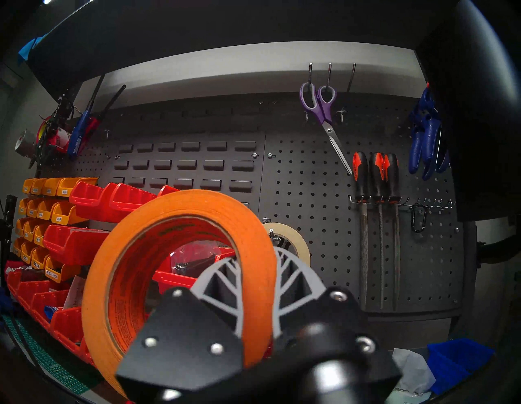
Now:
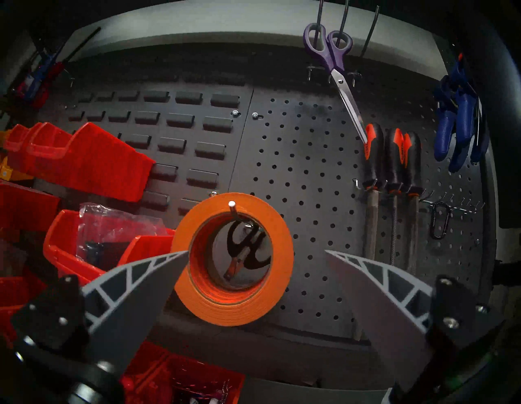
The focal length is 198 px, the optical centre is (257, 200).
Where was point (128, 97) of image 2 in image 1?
[167, 148]
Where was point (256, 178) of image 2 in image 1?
[276, 203]
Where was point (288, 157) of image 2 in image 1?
[298, 184]
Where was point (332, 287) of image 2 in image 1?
[341, 275]
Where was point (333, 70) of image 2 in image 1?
[323, 122]
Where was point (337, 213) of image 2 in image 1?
[339, 222]
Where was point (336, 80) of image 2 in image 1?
[326, 130]
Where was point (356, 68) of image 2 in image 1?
[343, 105]
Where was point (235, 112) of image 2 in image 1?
[254, 154]
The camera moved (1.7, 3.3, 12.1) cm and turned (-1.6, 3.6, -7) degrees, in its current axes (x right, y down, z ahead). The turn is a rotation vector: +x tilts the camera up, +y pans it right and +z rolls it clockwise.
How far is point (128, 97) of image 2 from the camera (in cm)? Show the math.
In image 1: (167, 148)
Lens distortion: too large to triangulate
Depth by eye ≈ 37.2 cm
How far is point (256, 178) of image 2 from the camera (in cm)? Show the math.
In image 1: (276, 203)
Lens distortion: small
Corrected for the turn = (276, 203) rotated by (1.6, -3.6, 7) degrees = (263, 199)
Disparity in y = 199 − 178 = 21 px
Pixels from centre = 199 − 200 = -1 px
Depth = (focal length × move down − pixels from centre × move ahead) ÷ disparity = (198 × 3.3 − (-1) × 12.1) ÷ 21 = (653.4 − (-12.1)) ÷ 21 = 665.5 ÷ 21 = 31.7 cm
